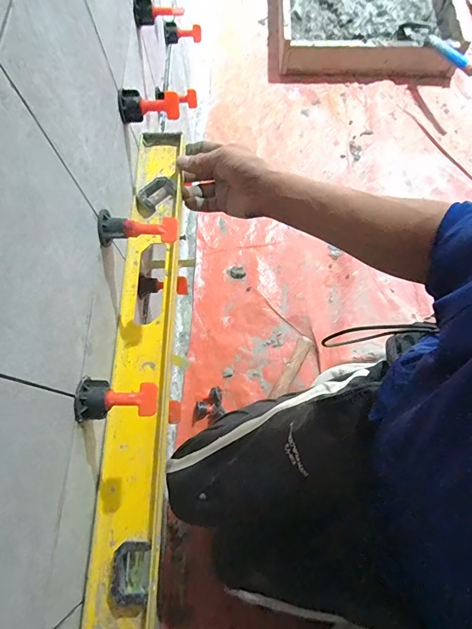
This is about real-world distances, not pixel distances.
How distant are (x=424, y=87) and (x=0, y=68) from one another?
1253 millimetres

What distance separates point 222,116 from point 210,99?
82 mm

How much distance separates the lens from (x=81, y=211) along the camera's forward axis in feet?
0.927

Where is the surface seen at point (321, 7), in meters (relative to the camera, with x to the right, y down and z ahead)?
(0.265, -0.949, 1.131)

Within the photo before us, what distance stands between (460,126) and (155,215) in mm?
1053

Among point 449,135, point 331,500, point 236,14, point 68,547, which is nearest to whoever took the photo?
point 68,547

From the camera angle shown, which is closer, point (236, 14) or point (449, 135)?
point (449, 135)

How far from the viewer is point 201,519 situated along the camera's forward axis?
0.554 metres

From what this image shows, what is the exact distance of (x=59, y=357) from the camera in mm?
251

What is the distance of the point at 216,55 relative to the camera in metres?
1.155

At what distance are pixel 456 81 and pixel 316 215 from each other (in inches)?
41.52

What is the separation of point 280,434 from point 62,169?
0.416 m

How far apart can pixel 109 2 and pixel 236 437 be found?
52.7 cm

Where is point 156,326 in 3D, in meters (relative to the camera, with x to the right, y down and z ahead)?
(-0.081, 0.012, 0.375)

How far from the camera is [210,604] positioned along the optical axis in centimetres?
66.4

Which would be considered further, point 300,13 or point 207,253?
point 300,13

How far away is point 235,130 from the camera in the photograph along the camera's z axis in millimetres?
1029

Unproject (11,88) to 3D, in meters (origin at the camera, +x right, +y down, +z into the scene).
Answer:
(-0.121, -0.121, 0.197)

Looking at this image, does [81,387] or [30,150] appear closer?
[30,150]

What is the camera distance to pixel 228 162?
39.8 cm

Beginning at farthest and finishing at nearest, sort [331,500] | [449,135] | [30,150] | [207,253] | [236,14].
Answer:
[236,14], [449,135], [207,253], [331,500], [30,150]

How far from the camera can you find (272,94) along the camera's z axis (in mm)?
1089

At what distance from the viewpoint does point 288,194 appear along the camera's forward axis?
0.395 metres
